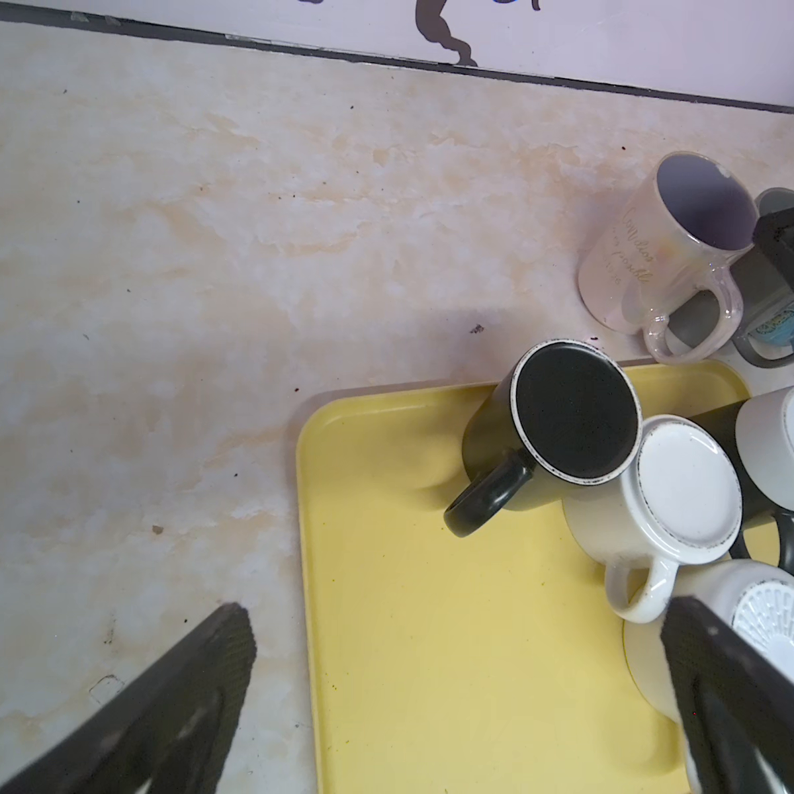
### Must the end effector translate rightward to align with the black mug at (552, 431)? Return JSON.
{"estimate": true}

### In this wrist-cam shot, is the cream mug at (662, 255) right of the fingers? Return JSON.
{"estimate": true}

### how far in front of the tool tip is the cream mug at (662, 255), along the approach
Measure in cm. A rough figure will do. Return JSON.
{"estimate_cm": 26}

